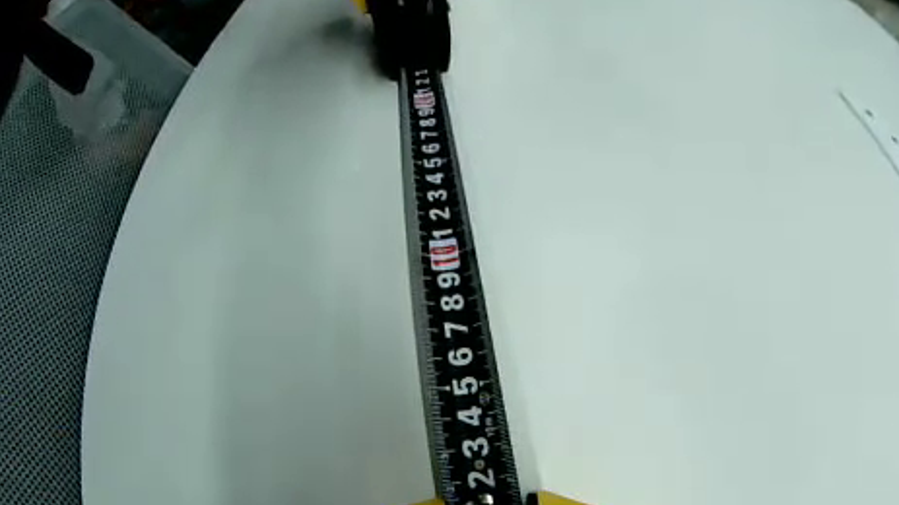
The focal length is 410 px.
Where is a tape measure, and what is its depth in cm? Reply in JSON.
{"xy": [465, 416], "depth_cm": 12.0}
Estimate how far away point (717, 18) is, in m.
0.243
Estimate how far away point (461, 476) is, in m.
0.111
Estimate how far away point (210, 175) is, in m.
0.187
